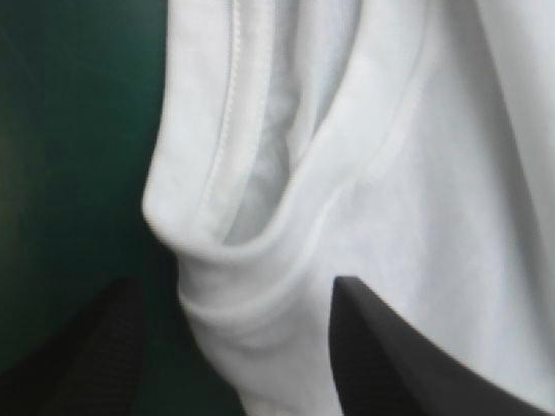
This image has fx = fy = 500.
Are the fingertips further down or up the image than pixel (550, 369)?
up
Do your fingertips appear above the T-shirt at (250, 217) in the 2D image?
no
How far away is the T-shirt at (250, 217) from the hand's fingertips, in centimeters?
2.7
